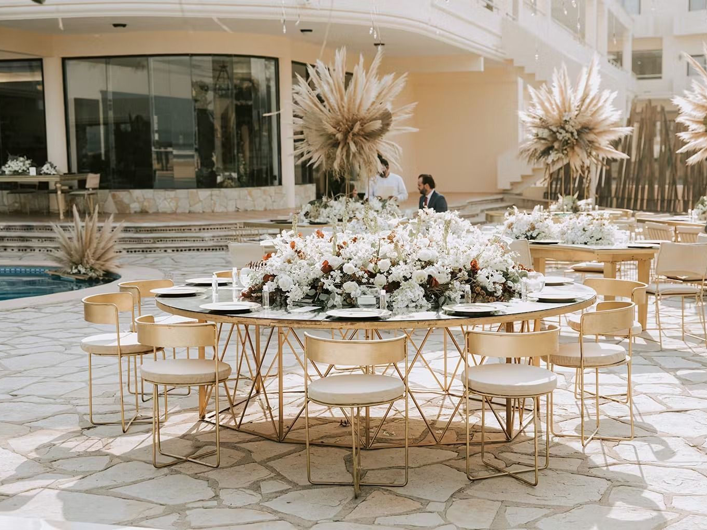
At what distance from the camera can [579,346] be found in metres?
5.04

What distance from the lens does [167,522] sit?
12.4 ft

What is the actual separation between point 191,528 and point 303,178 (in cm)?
1583

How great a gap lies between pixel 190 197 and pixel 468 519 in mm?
14521

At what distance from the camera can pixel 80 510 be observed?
394cm

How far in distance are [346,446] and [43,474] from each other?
1576 millimetres

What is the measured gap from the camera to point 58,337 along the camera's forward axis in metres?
7.83

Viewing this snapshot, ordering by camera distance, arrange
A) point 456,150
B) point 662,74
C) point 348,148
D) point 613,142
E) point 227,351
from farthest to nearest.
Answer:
point 662,74 > point 456,150 > point 613,142 > point 348,148 > point 227,351

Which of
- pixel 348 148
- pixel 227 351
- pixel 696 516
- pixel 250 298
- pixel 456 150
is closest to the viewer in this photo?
pixel 696 516

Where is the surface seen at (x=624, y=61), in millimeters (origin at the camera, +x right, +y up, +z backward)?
(10157, 7608, -32320)

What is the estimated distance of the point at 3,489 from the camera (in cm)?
421

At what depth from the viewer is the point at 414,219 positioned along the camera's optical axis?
7.80 metres

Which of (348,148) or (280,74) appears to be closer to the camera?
(348,148)

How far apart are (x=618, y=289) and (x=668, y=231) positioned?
4.79m

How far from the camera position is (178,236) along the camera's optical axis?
1457 centimetres

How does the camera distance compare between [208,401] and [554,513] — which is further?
[208,401]

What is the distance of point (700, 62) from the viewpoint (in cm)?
3522

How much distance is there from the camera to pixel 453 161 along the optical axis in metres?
23.9

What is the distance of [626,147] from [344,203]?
8.95 metres

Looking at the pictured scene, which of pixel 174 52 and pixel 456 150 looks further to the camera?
pixel 456 150

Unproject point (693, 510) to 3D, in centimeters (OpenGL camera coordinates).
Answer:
(150, -108, -380)

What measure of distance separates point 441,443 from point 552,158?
7.04 m

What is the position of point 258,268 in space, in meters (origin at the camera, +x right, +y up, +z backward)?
(-0.54, -0.02, -5.00)
